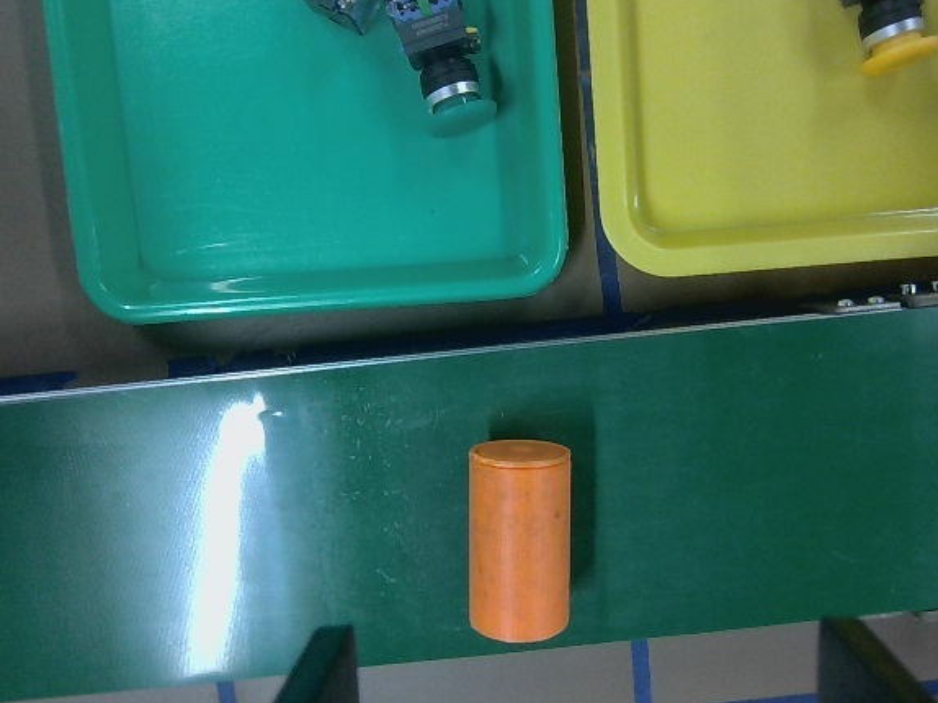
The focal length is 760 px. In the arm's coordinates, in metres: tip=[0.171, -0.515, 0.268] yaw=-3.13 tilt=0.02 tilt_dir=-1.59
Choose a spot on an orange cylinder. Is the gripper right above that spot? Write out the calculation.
Orange cylinder: pixel (517, 478)
Going straight down, the gripper lands at: (555, 469)
Gap right in the picture ≈ -0.017 m
Gap up in the picture ≈ -0.002 m
Picture right, in the arm's axes = (cos(yaw), sin(yaw)) = (cos(-3.13), sin(-3.13)) = (-1.000, -0.012)
Picture up, in the arm's axes = (-sin(yaw), cos(yaw)) = (0.012, -1.000)
Move = gap right * picture right + gap up * picture up = -0.017 * (-1.000, -0.012) + (-0.002) * (0.012, -1.000) = (0.017, 0.002) m
Target = tip + move = (0.171, -0.515) + (0.017, 0.002) = (0.188, -0.513) m
Distance to move = sqrt(0.017^2 + 0.002^2) = 0.017 m
Lined up (within 0.02 m)? 0.017 < 0.02, so yes
